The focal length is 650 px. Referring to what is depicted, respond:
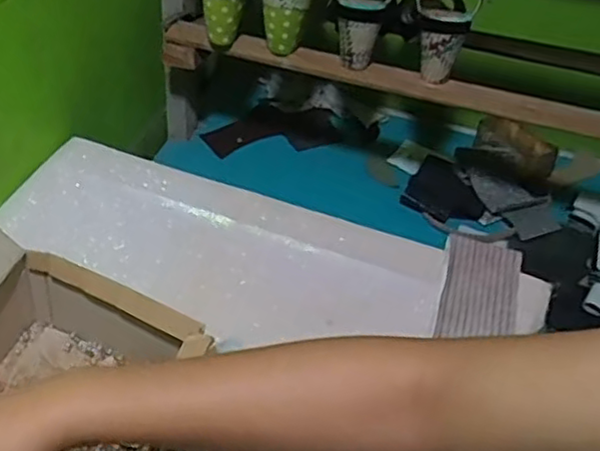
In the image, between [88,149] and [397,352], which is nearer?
[397,352]

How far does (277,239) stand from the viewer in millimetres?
769

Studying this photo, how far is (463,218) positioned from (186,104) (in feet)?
1.577

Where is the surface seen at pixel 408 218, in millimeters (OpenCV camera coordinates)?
(165, -13, 1044)

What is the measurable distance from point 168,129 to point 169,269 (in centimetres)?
44.8

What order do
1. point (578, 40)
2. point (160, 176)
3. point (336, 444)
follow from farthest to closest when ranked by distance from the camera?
point (578, 40), point (160, 176), point (336, 444)

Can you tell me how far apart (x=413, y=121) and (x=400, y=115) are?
0.085 feet

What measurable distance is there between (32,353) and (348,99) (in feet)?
2.551

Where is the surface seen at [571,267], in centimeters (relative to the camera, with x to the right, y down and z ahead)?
(38.8, 5.8, 101.2)

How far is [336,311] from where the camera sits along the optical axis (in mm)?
723

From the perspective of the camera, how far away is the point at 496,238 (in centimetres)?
102.1

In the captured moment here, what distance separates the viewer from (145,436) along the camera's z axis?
35.5 cm

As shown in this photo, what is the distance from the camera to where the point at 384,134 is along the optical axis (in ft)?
3.961

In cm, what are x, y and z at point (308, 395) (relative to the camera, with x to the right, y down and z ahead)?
(0.4, 9.2, 36.8)

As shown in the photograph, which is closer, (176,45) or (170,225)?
(170,225)

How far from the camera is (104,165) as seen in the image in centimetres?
82.2

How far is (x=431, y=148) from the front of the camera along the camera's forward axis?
1203 mm

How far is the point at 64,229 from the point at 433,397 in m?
0.542

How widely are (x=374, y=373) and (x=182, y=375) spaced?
0.106 m

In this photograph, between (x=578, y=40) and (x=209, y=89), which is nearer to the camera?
(x=578, y=40)

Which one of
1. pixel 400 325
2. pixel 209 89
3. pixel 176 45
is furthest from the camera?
pixel 209 89

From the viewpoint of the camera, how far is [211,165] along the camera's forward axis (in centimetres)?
108.0

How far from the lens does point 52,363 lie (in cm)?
62.3
